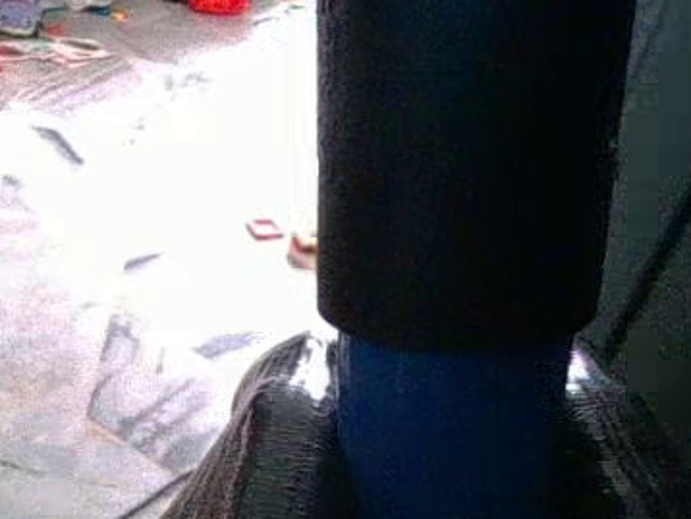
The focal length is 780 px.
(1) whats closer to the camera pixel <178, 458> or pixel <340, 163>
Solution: Pixel <340, 163>.
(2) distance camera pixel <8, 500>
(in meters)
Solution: 0.966 metres.
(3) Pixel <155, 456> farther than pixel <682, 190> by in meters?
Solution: 0.626 metres.
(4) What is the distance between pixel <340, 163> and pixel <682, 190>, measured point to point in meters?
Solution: 0.432 metres.
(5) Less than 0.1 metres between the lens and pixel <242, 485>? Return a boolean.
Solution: True
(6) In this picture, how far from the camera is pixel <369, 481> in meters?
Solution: 0.064 metres.
